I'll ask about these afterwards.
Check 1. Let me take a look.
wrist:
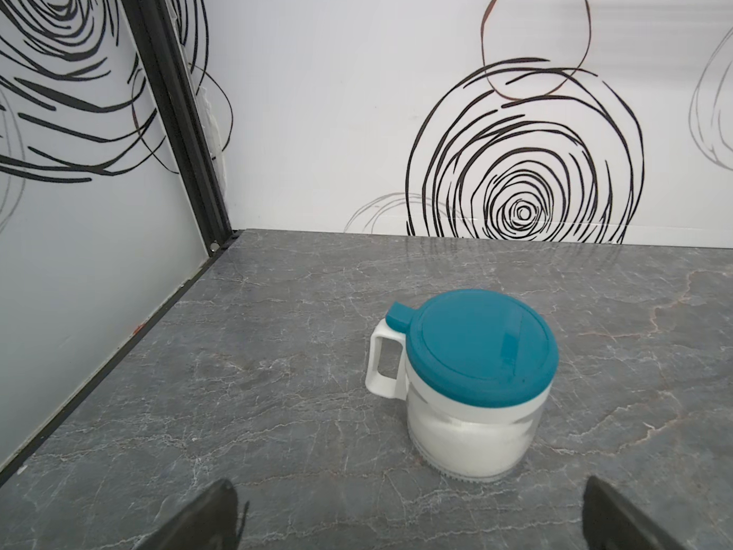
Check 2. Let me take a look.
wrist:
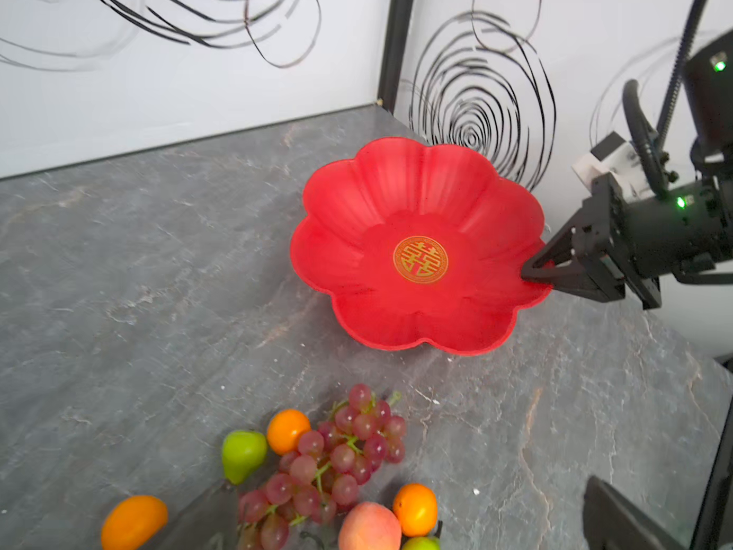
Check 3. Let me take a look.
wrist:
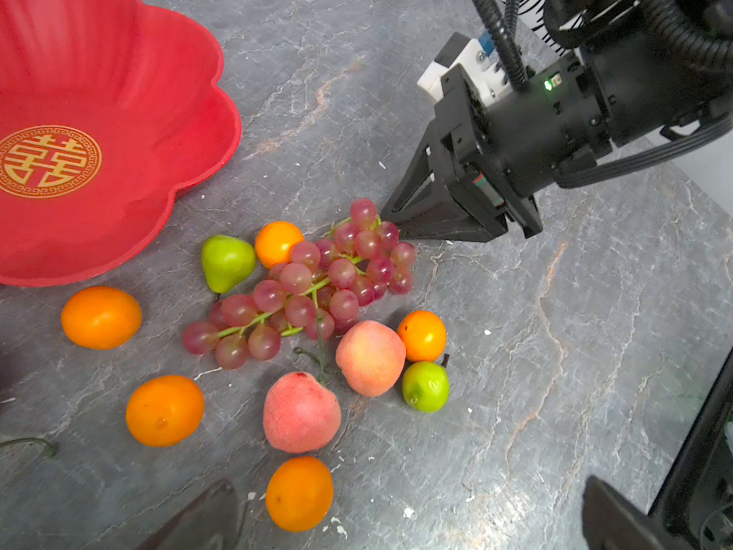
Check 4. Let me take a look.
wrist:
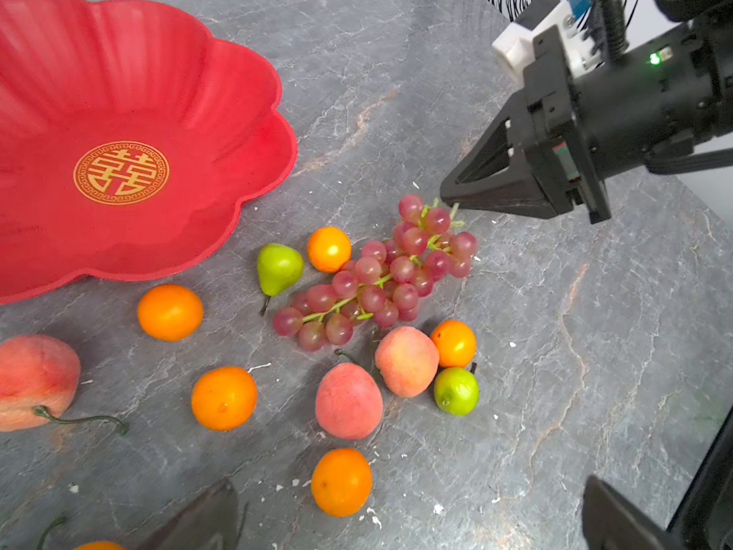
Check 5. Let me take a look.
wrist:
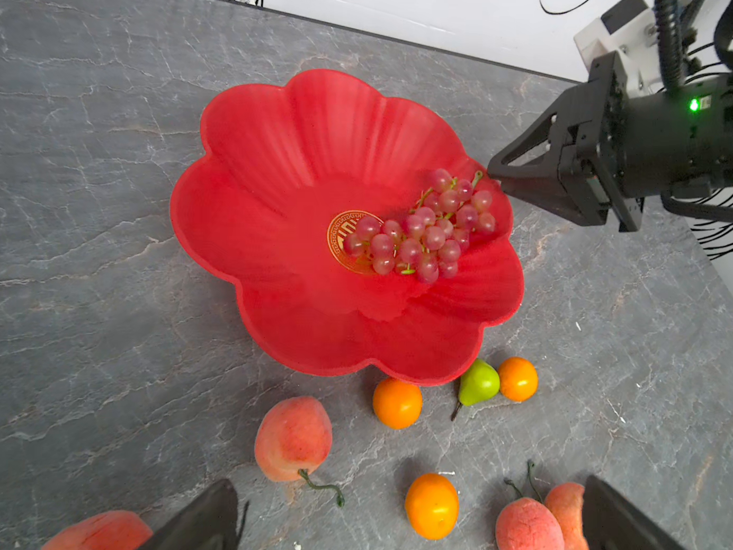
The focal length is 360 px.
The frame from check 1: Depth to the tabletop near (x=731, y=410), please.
26.0 cm.

